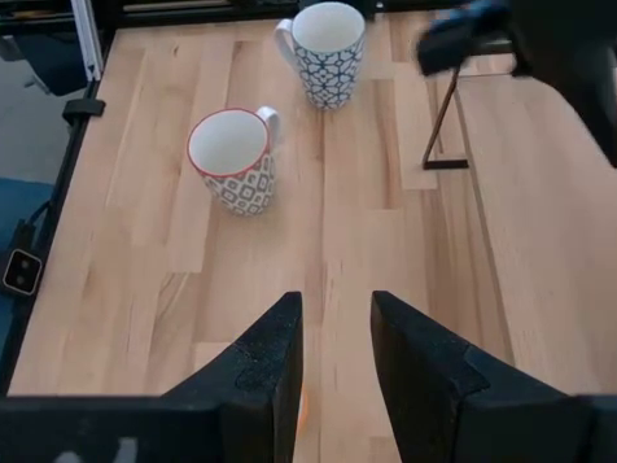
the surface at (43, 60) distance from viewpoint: 1.015 meters
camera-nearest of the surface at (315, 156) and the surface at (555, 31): the surface at (555, 31)
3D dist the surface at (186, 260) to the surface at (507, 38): 0.389 meters
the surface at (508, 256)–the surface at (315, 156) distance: 0.290 meters
